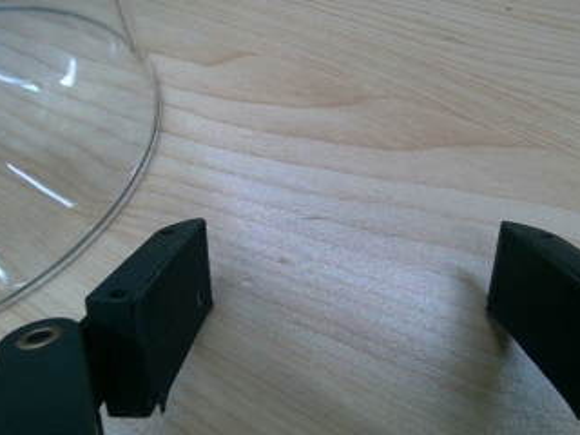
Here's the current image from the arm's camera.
Operator: Let me check the distance from the point at <13, 256> to the container near <22, 154>.
Robot: ~3.7 centimetres
Operator: what depth is the point at <13, 256> at
Robot: ~11.4 centimetres
Operator: quick q: the point at <564, 323> under 11 centimetres from the cam?
Robot: yes
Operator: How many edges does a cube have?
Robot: Twelve edges.
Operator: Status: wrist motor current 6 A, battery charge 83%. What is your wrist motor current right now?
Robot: 6 A.
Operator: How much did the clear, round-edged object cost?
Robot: I can't tell its price from the photo.
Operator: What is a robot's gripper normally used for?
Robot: Grasping and holding objects.
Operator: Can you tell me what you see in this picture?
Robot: I see a light wooden surface with a clear, round-edged transparent object at the upper left, and my two black gripper fingers at the bottom left and right.
Operator: Give me the difference in range between the container near <22, 154> and the point at <528, 238>, the first being farther.
Robot: ~5.6 centimetres
